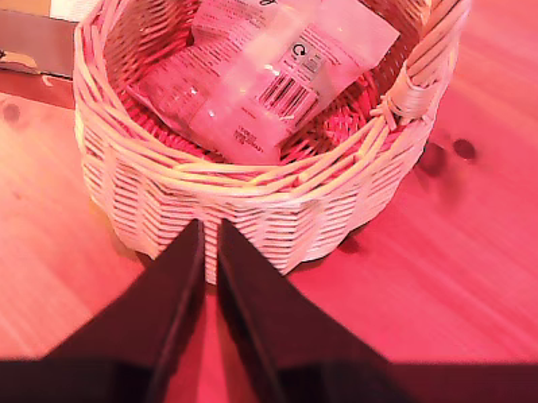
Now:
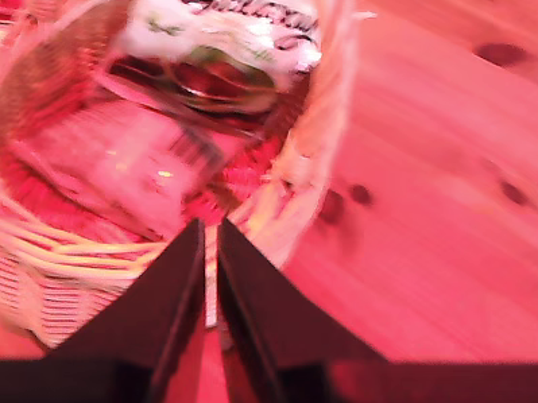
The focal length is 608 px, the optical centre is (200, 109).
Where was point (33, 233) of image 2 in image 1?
[154, 152]
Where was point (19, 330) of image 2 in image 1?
[131, 254]
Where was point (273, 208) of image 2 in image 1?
[382, 142]
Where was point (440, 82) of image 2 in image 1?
out of view
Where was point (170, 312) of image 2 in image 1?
on the gripper
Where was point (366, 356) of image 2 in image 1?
on the gripper
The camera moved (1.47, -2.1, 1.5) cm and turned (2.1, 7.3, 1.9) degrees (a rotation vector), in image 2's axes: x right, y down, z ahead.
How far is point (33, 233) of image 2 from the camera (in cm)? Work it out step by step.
Match in image 1: (154, 152)
Lens distortion: small
Without the rotation = (154, 152) rotated by (-2.1, -7.3, -1.9) degrees = (76, 178)
Disparity in y = 178 - 233 = -55 px
Pixels from centre = 178 - 109 = 69 px
Depth = (focal length · move down - pixels from centre · move ahead) / disparity = (608 · (-2.1) - 69 · 1.5) / (-55) = (-1276.8 - 103.5) / (-55) = -1380.3 / (-55) = 25.1 cm
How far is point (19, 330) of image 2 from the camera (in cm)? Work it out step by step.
Match in image 1: (131, 254)
Lens distortion: small
Without the rotation = (131, 254) rotated by (-2.1, -7.3, -1.9) degrees = (55, 285)
Disparity in y = 285 - 330 = -45 px
Pixels from centre = 285 - 109 = 176 px
Depth = (focal length · move down - pixels from centre · move ahead) / disparity = (608 · (-2.1) - 176 · 1.5) / (-45) = (-1276.8 - 264) / (-45) = -1540.8 / (-45) = 34.2 cm
